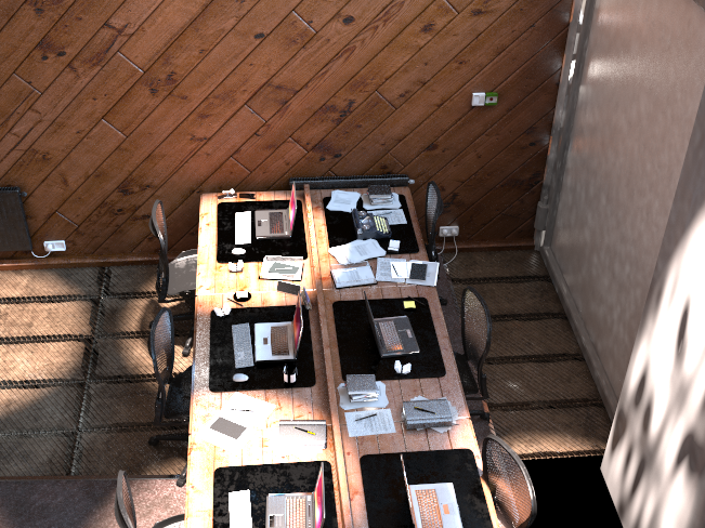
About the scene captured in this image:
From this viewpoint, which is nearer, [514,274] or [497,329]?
[497,329]

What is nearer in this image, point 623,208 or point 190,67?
point 623,208

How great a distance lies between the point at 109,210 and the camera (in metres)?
8.14

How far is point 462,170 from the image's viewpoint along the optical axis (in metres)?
8.24

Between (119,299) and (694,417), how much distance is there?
4.86m

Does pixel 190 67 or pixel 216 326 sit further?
pixel 190 67

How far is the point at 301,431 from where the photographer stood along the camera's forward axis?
5.76 metres

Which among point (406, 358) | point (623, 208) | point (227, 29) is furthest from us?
point (227, 29)

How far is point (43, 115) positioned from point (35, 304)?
1557mm

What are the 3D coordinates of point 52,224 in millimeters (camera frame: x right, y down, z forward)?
(-2535, -330, 8172)

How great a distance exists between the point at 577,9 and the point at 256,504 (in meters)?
4.49

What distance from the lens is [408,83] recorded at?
25.3 ft

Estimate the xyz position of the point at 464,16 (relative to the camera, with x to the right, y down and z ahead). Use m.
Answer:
(0.85, -1.88, 7.43)

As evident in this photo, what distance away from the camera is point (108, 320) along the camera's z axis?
7809 mm

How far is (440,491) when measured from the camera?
5.40 m

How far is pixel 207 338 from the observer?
6.52 metres

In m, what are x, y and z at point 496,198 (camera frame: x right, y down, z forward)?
(1.26, -0.57, 8.44)

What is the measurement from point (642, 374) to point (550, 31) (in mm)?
3125

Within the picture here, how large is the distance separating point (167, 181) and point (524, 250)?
322cm

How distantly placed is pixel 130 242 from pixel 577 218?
3.79m

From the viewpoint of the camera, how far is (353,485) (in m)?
5.49

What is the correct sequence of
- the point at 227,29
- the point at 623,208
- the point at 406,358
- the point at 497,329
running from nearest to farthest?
1. the point at 406,358
2. the point at 623,208
3. the point at 227,29
4. the point at 497,329

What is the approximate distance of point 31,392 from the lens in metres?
7.11
